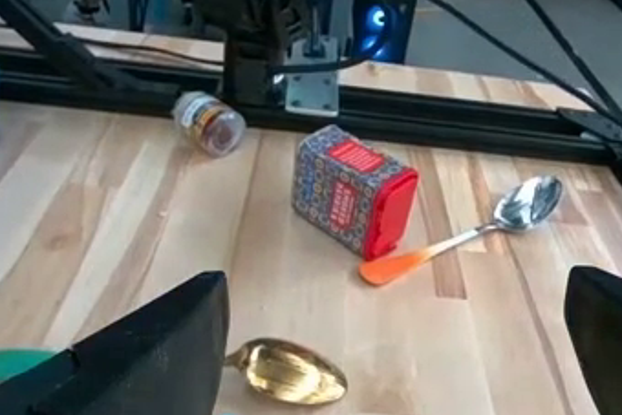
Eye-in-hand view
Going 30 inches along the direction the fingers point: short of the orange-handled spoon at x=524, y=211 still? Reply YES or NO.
NO
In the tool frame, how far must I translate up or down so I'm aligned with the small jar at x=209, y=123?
The TCP, moving up or down in the gripper's frame to center on the small jar at x=209, y=123, needs to go 2.3 inches down.
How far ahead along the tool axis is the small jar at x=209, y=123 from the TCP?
Around 15.7 inches forward.
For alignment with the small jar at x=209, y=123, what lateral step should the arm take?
It's 5.3 inches to the left.
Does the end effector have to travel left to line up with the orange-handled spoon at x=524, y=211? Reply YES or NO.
NO
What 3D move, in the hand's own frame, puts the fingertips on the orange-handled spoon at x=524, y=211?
The gripper should go 4.9 inches to the right, 4.7 inches down and 13.9 inches forward.
